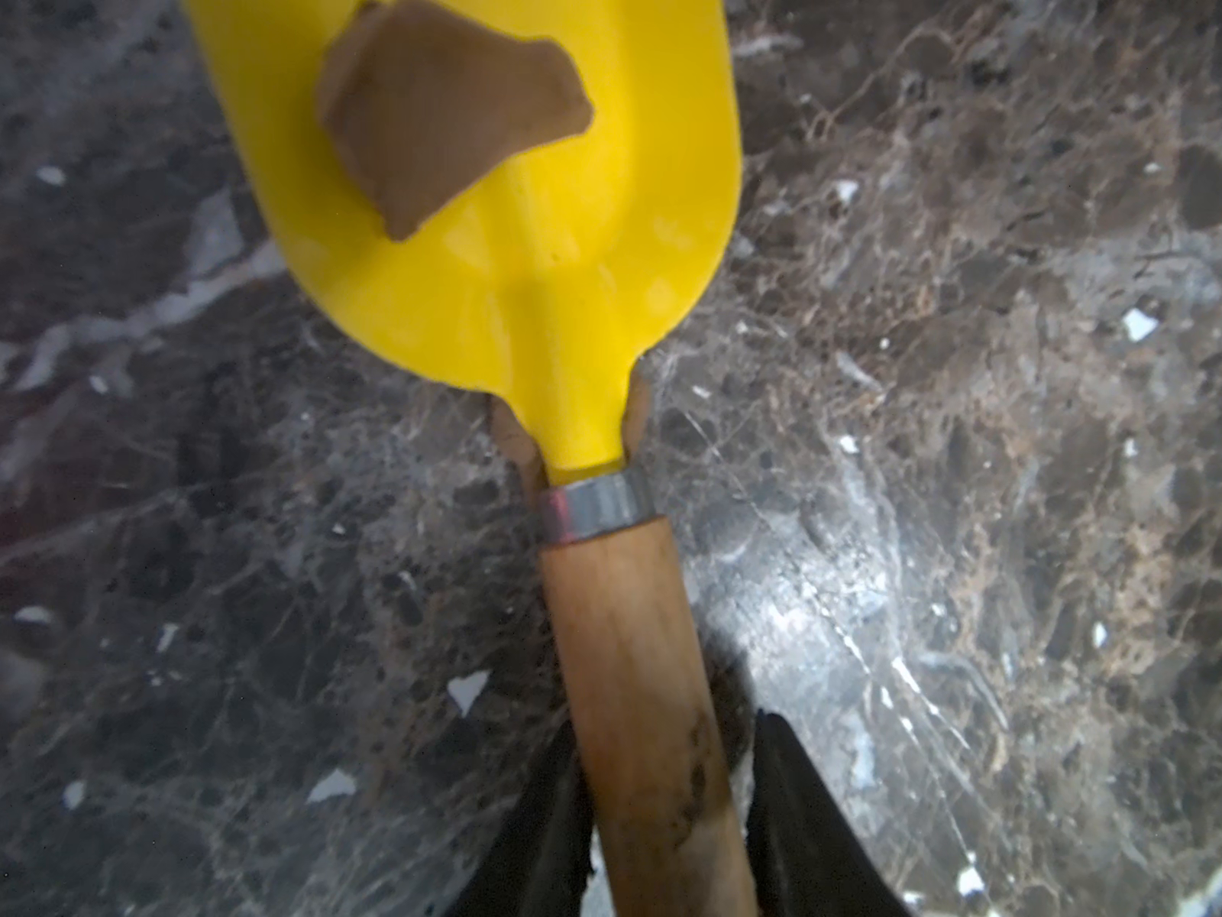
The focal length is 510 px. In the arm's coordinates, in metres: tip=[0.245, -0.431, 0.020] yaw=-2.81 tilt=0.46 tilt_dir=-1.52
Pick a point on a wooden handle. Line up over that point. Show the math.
Wooden handle: pixel (635, 679)
Where the gripper would land: (665, 735)
Error right in the picture ≈ -0.007 m
Error up in the picture ≈ 0.019 m
Picture right, in the arm's axes = (cos(yaw), sin(yaw)) = (cos(-2.81), sin(-2.81)) = (-0.946, -0.326)
Picture up, in the arm's axes = (-sin(yaw), cos(yaw)) = (0.326, -0.946)
Move = error right * picture right + error up * picture up = -0.007 * (-0.946, -0.326) + 0.019 * (0.326, -0.946) = (0.013, -0.016) m
New position = tip + move = (0.245, -0.431) + (0.013, -0.016) = (0.258, -0.447) m
Distance to move = sqrt(0.013^2 + (-0.016)^2) = 0.021 m
Lined up before the move (within 0.02 m)? 0.021 >= 0.02, so no
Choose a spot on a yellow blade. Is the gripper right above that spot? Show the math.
Yellow blade: pixel (564, 262)
Where the gripper would land: (665, 735)
Error right in the picture ≈ -0.017 m
Error up in the picture ≈ 0.078 m
Picture right, in the arm's axes = (cos(yaw), sin(yaw)) = (cos(-2.81), sin(-2.81)) = (-0.946, -0.326)
Picture up, in the arm's axes = (-sin(yaw), cos(yaw)) = (0.326, -0.946)
Move = error right * picture right + error up * picture up = -0.017 * (-0.946, -0.326) + 0.078 * (0.326, -0.946) = (0.042, -0.068) m
New position = tip + move = (0.245, -0.431) + (0.042, -0.068) = (0.287, -0.499) m
Distance to move = sqrt(0.042^2 + (-0.068)^2) = 0.080 m
Lined up (within 0.02 m)? 0.080 >= 0.02, so no
